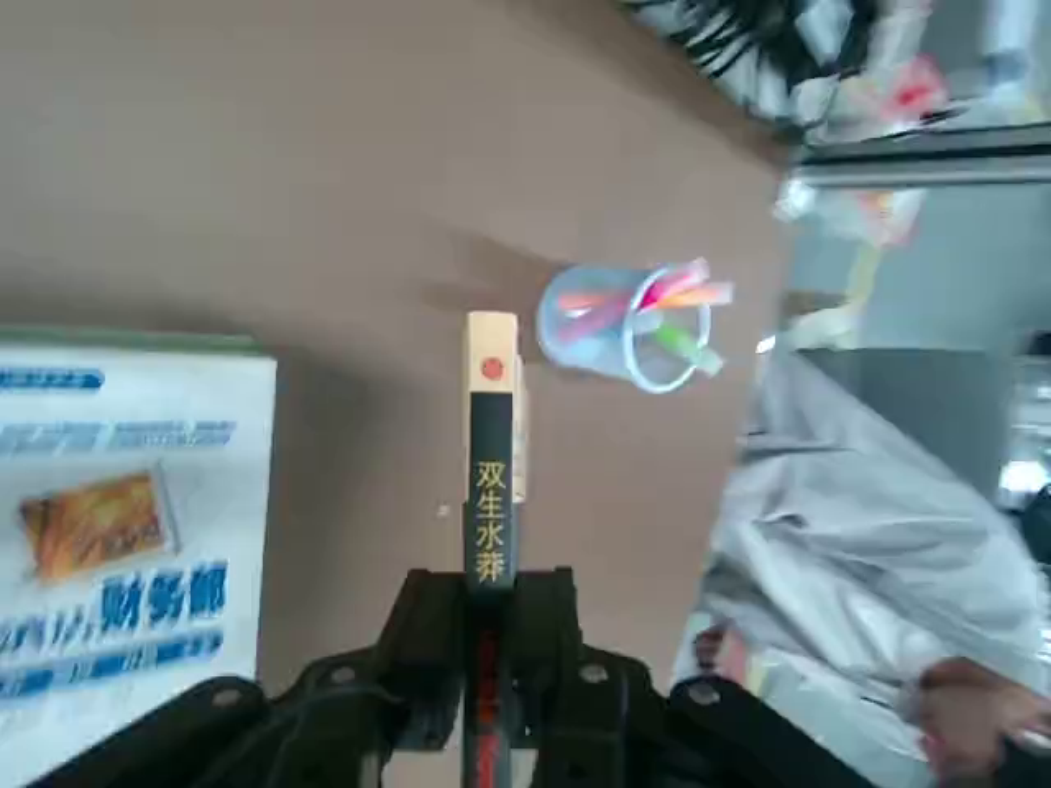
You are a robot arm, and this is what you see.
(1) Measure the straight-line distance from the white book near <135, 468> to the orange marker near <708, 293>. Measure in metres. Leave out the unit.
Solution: 0.364
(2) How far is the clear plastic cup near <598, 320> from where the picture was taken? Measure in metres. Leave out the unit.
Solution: 0.448
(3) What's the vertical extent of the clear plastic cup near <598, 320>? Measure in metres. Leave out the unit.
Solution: 0.104
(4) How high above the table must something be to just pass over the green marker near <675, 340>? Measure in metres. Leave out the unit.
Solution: 0.107
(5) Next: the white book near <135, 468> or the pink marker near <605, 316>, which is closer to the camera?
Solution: white book
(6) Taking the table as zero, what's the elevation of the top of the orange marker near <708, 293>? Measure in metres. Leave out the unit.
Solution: 0.117
